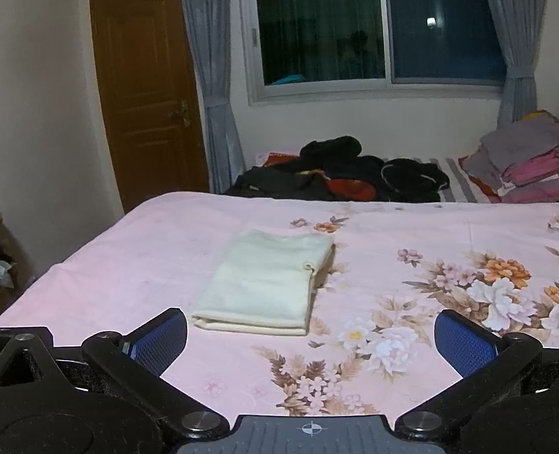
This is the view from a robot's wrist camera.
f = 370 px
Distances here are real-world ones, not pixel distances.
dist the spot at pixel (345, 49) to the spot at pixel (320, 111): 430 mm
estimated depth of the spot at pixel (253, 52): 2230 mm
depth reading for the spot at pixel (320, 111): 2279 mm
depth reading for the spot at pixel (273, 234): 799 mm
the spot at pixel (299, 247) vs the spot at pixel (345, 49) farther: the spot at pixel (345, 49)
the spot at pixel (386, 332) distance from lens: 519 mm
